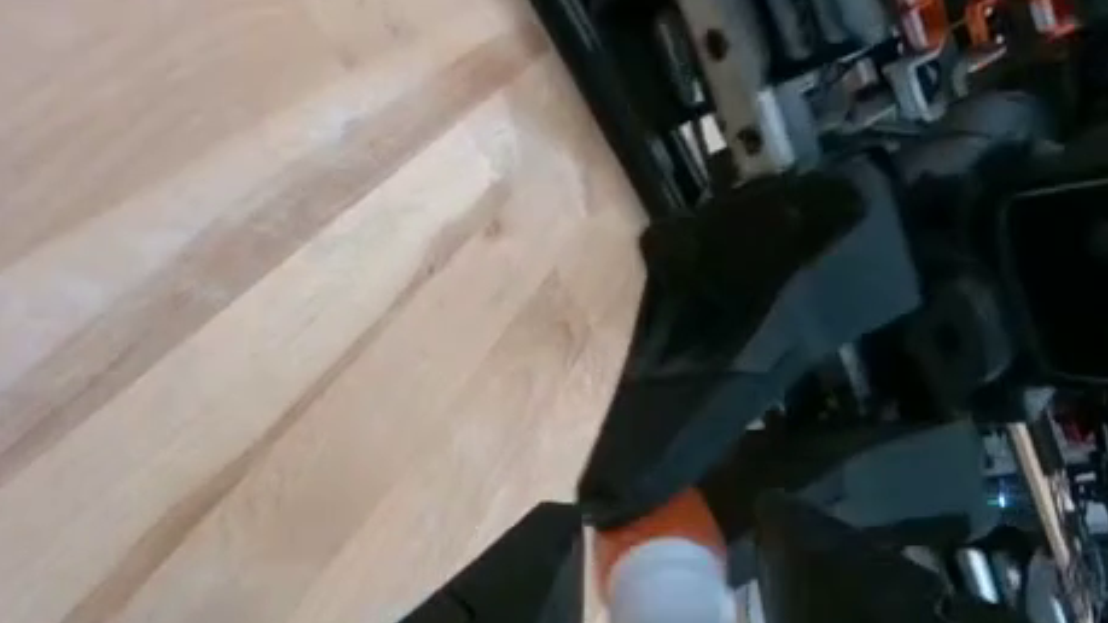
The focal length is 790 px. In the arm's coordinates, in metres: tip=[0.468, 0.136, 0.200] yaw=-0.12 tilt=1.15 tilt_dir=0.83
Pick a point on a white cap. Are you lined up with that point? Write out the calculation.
White cap: at (669, 595)
Where the gripper would land if lowered straight down: (607, 531)
Error right in the picture ≈ 0.003 m
Error up in the picture ≈ -0.010 m
Picture right, in the arm's axes = (cos(yaw), sin(yaw)) = (cos(-0.12), sin(-0.12)) = (0.993, -0.120)
Picture up, in the arm's axes = (-sin(yaw), cos(yaw)) = (0.120, 0.993)
Move = error right · picture right + error up · picture up = 0.003 · (0.993, -0.120) + (-0.010) · (0.120, 0.993) = (0.002, -0.010) m
New position = tip + move = (0.468, 0.136) + (0.002, -0.010) = (0.470, 0.126) m
Distance to move = √(0.002² + (-0.010)²) = 0.010 m
Lined up (within 0.02 m)? 0.010 < 0.02, so yes
